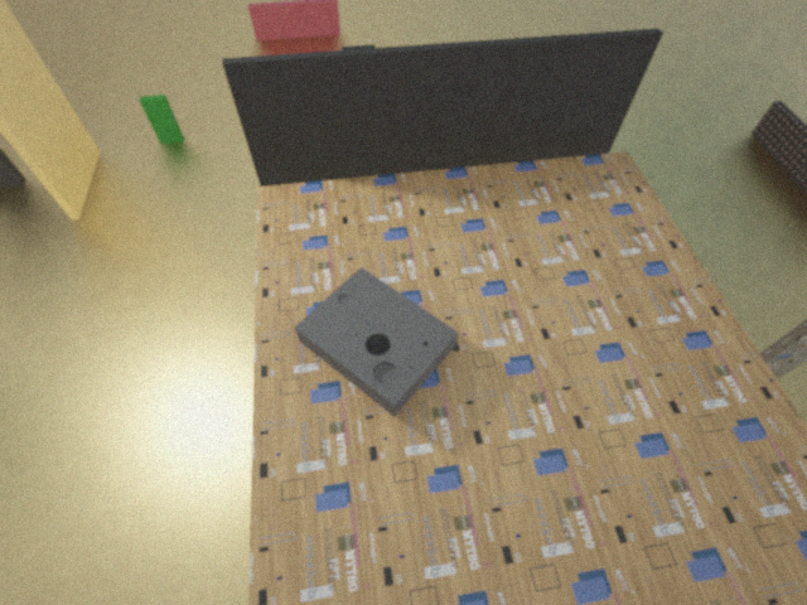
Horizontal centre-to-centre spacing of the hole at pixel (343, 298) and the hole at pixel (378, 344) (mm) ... 110
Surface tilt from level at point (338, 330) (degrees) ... 0
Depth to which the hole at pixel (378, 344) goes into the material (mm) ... 40
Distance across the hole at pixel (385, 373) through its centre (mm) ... 39
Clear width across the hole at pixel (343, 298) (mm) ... 21
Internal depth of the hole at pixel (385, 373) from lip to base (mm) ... 7
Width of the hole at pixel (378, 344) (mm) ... 42
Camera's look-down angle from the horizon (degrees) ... 56
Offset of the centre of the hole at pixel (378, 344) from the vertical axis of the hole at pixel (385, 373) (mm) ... 53
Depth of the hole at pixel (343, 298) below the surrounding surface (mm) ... 3
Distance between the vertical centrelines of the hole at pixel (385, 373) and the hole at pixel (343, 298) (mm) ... 160
